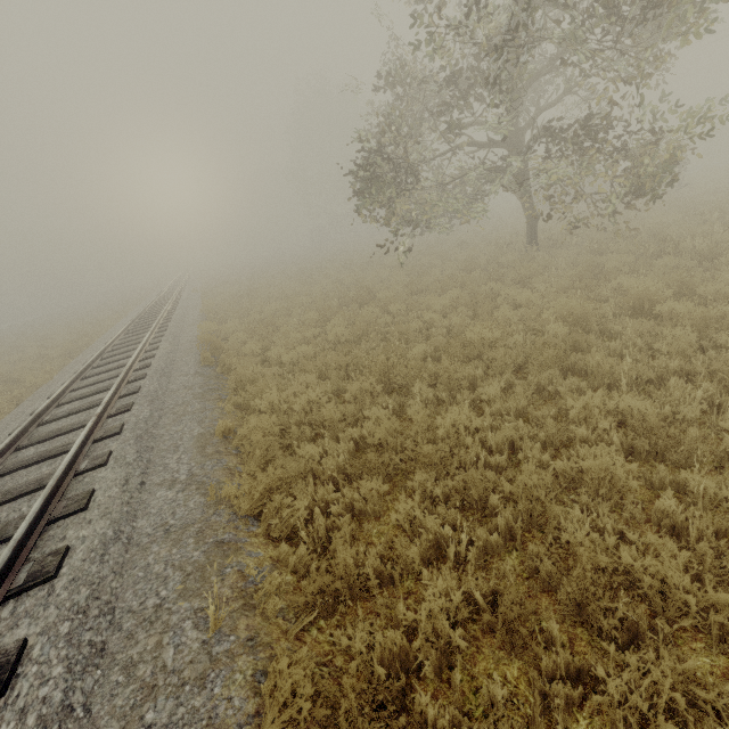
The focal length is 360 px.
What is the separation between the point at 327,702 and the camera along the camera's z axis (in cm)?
266

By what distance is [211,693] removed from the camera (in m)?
2.52

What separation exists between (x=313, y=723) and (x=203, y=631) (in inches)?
47.2

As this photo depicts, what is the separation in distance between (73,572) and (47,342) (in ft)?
79.3

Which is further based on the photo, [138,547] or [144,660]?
[138,547]

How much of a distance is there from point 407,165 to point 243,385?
8326mm

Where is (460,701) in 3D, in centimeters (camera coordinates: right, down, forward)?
(65, 227, 246)

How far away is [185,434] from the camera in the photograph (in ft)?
20.3

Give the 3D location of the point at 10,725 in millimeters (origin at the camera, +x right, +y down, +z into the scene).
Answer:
(-2365, 2411, 2438)

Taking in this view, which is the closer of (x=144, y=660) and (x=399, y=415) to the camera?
(x=144, y=660)

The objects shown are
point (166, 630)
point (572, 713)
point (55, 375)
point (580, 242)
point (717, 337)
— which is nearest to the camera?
point (572, 713)

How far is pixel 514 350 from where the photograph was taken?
6461mm

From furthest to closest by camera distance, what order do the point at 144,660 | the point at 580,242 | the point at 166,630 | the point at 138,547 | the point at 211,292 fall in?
the point at 211,292, the point at 580,242, the point at 138,547, the point at 166,630, the point at 144,660

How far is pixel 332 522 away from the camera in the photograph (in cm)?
404

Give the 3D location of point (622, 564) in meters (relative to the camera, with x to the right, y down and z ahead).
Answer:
(1.92, 1.49, 2.71)

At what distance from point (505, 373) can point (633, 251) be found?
8.05 meters

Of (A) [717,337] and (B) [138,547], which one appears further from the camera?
(A) [717,337]

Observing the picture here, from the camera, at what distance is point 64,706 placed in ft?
8.30

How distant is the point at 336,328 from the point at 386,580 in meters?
6.97

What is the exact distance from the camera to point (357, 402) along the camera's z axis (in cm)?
660

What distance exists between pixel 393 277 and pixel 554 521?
14.0 m

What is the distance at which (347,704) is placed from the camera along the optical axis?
2455mm
